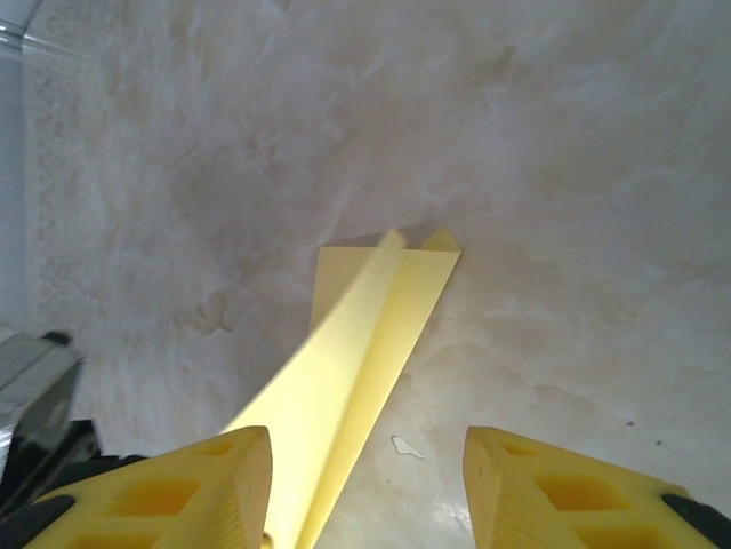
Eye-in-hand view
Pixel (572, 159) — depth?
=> 5.7 inches
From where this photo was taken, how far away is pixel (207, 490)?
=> 2.6 inches
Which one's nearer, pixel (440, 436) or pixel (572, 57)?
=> Pixel (572, 57)
